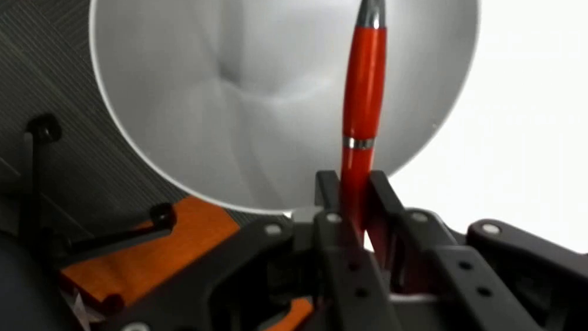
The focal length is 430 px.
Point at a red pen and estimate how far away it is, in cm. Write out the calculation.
Position in the image: (365, 72)
Edges: (344, 102), (381, 106)
Size in pixels = √((381 − 344)² + (106 − 102)²) = 37 px
Actual size ≈ 1.2 cm
Distance = focal length × actual size / size in pixels = 430 × 1.2 / 37 = 13.9 cm
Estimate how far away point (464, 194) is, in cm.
32.5
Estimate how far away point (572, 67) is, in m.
0.280
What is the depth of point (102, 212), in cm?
121.3
